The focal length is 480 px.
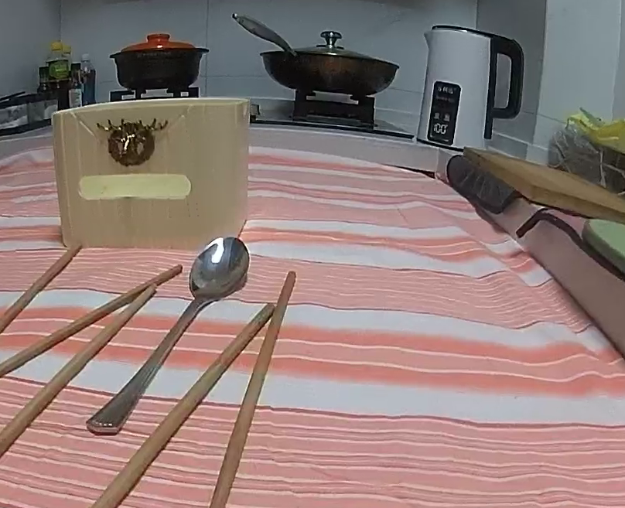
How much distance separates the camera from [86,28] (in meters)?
1.29

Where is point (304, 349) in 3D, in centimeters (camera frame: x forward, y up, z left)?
(26.2, -5.3, 0.4)

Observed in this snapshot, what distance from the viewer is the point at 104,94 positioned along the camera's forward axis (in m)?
1.37

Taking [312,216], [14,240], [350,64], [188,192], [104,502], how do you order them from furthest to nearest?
1. [350,64]
2. [312,216]
3. [14,240]
4. [188,192]
5. [104,502]

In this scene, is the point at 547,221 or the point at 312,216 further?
the point at 312,216

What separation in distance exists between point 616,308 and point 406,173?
564 mm

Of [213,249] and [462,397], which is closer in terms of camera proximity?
[462,397]

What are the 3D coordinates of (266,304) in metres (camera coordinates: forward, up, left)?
(0.312, -0.033, 0.030)

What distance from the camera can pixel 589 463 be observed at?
186mm

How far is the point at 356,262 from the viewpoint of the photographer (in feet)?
1.29

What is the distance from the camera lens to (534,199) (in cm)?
45.8

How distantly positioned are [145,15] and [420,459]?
4.894 feet

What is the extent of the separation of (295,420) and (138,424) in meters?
0.07

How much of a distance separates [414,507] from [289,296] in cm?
18.6

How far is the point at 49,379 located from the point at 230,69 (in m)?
1.32

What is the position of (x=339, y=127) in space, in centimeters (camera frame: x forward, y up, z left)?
(95.7, 26.1, -5.8)

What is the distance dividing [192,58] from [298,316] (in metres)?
1.00

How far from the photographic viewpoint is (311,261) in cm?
38.9

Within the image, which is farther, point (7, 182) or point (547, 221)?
point (7, 182)

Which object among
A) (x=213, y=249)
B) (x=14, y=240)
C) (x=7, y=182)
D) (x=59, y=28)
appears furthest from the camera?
(x=59, y=28)

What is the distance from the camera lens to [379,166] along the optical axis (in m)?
0.85

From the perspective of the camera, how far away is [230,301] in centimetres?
31.0

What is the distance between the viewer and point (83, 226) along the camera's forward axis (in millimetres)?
380
